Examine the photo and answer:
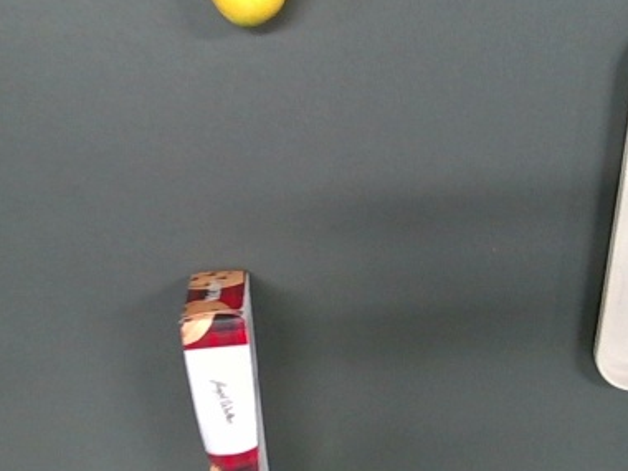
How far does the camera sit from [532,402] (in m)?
0.482

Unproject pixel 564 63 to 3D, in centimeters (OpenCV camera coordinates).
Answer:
(15.4, -10.5, 41.2)

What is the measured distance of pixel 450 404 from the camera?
18.89 inches

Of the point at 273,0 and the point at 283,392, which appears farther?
the point at 283,392

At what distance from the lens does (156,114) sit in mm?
407

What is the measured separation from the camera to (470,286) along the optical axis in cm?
45.3

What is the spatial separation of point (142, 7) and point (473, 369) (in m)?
0.333

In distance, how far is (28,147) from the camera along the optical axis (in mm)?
408

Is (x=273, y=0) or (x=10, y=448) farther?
(x=10, y=448)

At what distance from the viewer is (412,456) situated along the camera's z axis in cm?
49.1

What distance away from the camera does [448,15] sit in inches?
15.75

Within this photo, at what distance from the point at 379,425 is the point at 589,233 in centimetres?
20.3

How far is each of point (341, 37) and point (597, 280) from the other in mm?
243

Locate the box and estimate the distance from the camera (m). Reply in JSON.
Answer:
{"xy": [230, 437], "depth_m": 0.379}

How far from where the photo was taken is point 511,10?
401 mm

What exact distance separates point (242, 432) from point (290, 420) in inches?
3.99

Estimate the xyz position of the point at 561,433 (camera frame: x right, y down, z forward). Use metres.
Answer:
(0.190, 0.153, 0.491)
